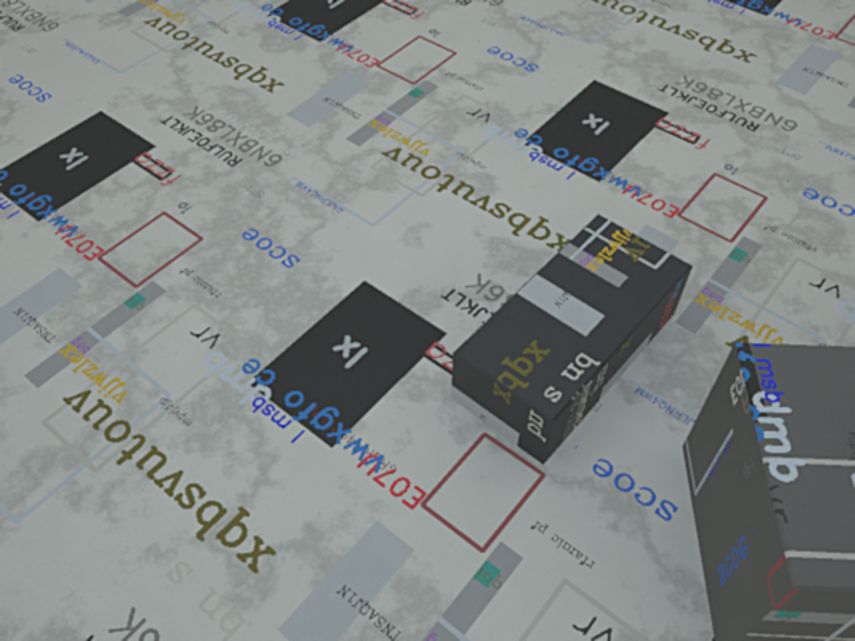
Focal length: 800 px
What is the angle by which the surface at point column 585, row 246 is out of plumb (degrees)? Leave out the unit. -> 90
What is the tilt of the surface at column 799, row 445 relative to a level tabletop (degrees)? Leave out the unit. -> 0
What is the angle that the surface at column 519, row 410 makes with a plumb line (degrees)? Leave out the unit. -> 0
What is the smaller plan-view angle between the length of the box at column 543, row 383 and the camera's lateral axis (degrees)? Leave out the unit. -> 49
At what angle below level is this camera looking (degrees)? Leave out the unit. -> 52
